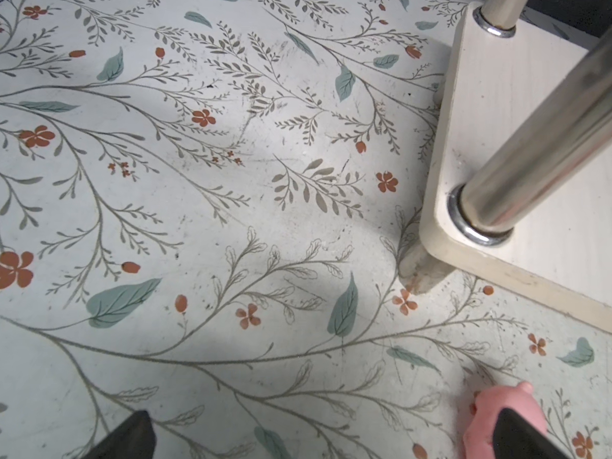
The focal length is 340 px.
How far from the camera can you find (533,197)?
4.68 inches

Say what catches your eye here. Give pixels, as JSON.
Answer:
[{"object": "end pig", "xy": [516, 399]}]

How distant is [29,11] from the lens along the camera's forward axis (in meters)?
0.246

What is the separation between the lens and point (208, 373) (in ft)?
0.524

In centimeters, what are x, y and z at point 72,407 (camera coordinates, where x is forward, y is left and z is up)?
(14.6, 9.5, -6.8)

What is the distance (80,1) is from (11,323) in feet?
0.724

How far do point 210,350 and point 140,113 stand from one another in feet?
0.482

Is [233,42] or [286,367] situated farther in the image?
[233,42]

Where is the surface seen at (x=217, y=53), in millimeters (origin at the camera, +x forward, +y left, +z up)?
(261, 65, 122)

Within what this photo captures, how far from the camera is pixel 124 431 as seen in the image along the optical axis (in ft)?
0.278

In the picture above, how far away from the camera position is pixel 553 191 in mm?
116

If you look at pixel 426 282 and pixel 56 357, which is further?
pixel 426 282

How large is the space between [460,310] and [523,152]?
0.111 meters

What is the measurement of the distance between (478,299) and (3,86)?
30.7cm

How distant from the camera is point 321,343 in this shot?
17.5cm

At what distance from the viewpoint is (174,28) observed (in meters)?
0.265

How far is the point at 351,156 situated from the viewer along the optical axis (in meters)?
0.237

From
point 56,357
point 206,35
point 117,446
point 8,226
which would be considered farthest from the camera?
point 206,35
